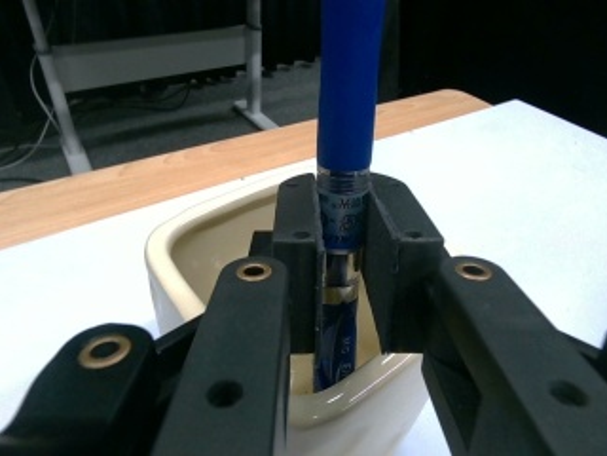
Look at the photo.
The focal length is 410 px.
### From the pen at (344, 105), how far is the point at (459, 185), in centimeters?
approximately 31.7cm

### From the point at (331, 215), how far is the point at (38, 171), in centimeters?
approximately 168.6cm

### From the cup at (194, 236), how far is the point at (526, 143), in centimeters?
approximately 41.5cm

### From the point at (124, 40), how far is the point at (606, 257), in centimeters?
approximately 159.4cm

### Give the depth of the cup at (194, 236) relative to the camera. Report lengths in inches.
approximately 5.4in

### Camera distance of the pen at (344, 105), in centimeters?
approximately 7.5cm

